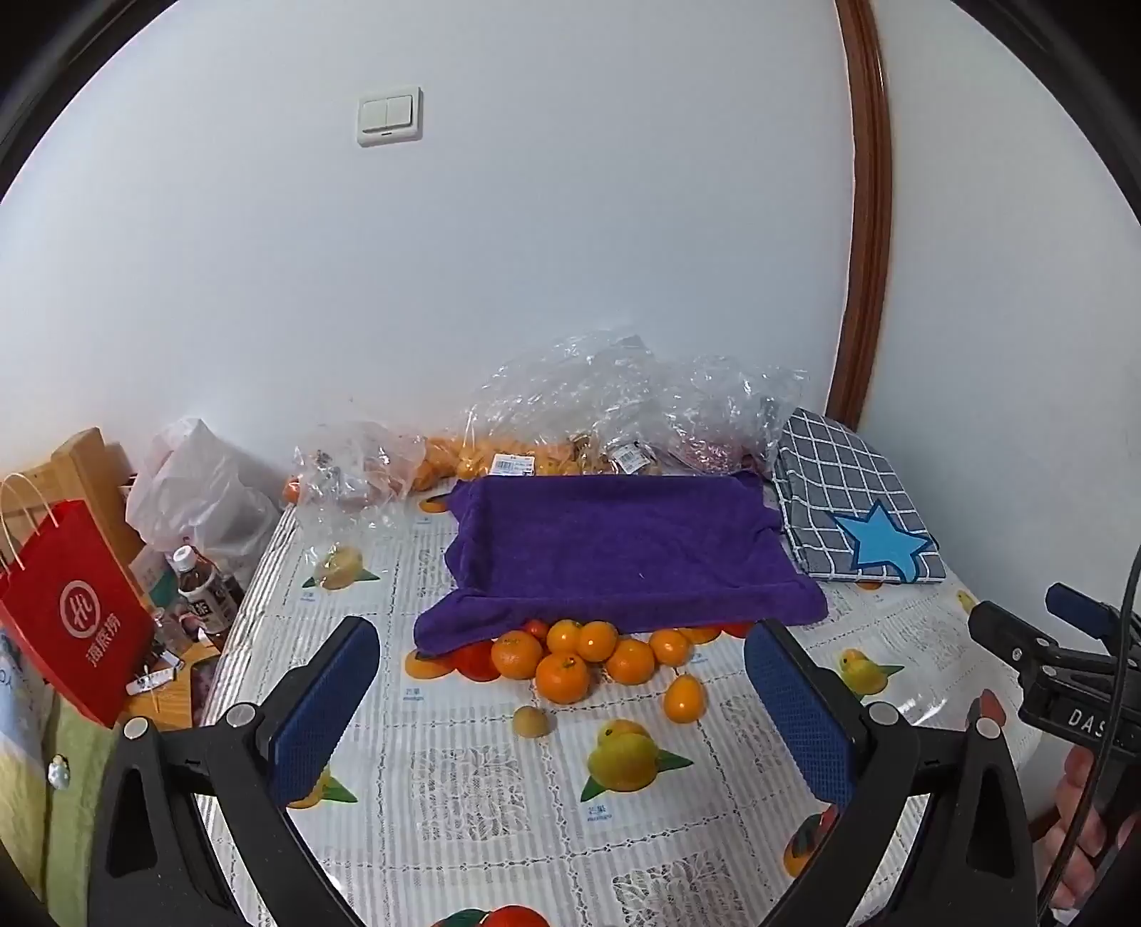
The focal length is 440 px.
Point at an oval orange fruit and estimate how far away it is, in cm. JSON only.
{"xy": [517, 652], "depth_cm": 32.8}
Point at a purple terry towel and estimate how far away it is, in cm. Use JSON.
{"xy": [627, 552], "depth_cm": 46.8}
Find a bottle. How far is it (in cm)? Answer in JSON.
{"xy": [204, 590], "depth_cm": 38.3}
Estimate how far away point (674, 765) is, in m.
0.269
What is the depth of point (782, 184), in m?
0.518
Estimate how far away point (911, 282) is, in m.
0.510
